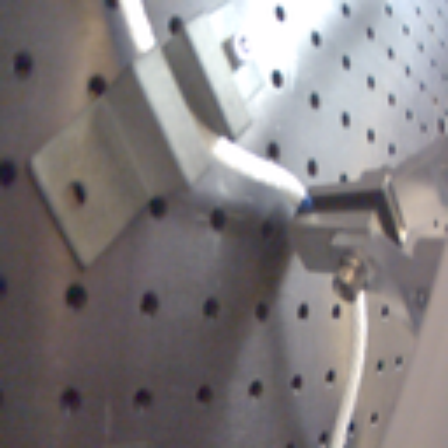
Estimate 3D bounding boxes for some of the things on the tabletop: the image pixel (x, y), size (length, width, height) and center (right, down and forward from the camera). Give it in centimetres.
1. gray metal bracket: [141, 141], [3.7, 2.9, 2.8], [-3.0, -1.2, 9.8] cm

